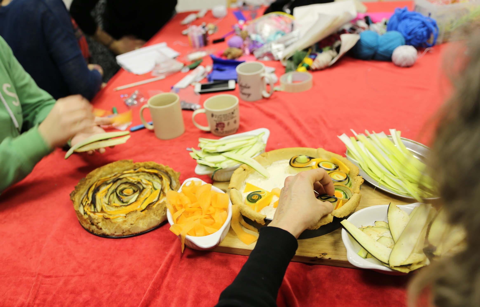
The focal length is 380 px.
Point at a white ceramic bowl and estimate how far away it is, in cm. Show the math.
Position in the image: (368, 220)
Endpoints: (360, 267), (380, 205)
Apparent span = sqrt((380 - 360)^2 + (267 - 205)^2) = 65 px
Physical span ≈ 11.0 cm
Distance from the camera = focal length * physical span / apparent span = 380 * 11.0 / 65 = 64.3 cm
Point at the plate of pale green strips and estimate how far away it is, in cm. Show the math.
Position in the image: (407, 146)
Endpoints: (340, 137), (429, 177)
Apparent span = sqrt((429 - 340)^2 + (177 - 137)^2) = 98 px
Physical span ≈ 20.3 cm
Distance from the camera = focal length * physical span / apparent span = 380 * 20.3 / 98 = 78.7 cm
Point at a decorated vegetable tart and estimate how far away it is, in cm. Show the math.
Position in the image: (290, 164)
Endpoints: (228, 186), (362, 178)
Apparent span = sqrt((362 - 228)^2 + (186 - 178)^2) = 134 px
Physical span ≈ 26.7 cm
Distance from the camera = focal length * physical span / apparent span = 380 * 26.7 / 134 = 75.7 cm
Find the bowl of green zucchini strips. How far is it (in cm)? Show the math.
Position in the image: (228, 153)
Endpoints: (195, 167), (269, 135)
Apparent span = sqrt((269 - 195)^2 + (167 - 135)^2) = 81 px
Physical span ≈ 17.7 cm
Distance from the camera = focal length * physical span / apparent span = 380 * 17.7 / 81 = 83.0 cm
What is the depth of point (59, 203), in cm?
80.3
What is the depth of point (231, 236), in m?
0.684
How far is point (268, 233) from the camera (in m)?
0.569
